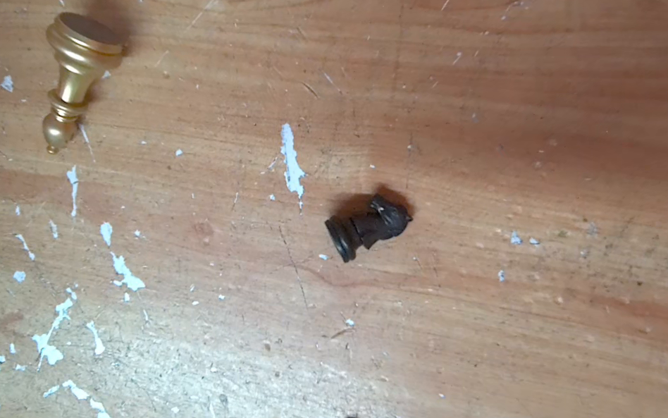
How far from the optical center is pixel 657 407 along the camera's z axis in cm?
19.3

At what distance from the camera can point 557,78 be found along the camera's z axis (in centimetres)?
18.2

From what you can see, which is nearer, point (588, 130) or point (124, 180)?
point (588, 130)

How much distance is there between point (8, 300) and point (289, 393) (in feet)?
0.467

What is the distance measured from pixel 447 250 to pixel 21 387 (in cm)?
21.0

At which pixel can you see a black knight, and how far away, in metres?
[368, 226], 0.186 metres

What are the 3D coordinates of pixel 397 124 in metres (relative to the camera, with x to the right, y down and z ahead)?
(0.024, -0.032, 0.190)

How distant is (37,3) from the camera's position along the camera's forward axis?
0.200 metres

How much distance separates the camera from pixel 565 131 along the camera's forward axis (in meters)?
0.184

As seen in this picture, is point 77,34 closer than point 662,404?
Yes

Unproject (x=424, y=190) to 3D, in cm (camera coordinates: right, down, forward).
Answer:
(3.5, -0.8, 19.2)

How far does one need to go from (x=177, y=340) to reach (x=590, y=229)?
174 millimetres

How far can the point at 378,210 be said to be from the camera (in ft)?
0.616

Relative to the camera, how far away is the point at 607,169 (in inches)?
7.24

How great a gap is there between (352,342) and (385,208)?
0.056 metres

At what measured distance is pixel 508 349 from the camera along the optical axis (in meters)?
0.196

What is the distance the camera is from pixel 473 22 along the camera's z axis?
7.17 inches
